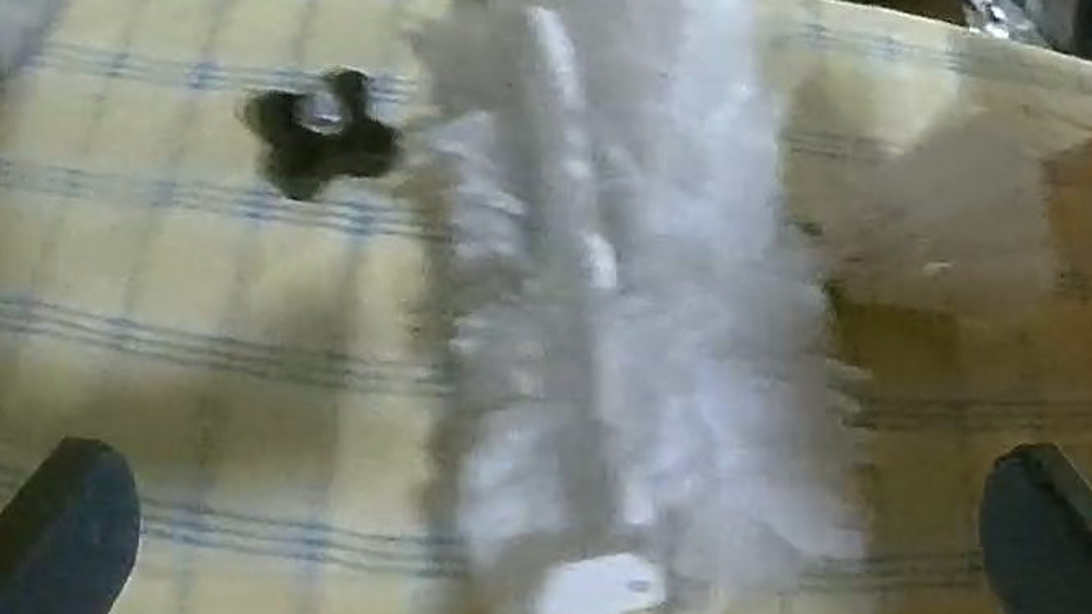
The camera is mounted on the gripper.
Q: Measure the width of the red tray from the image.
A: I'd need a view that shows the red tray, and this one doesn't.
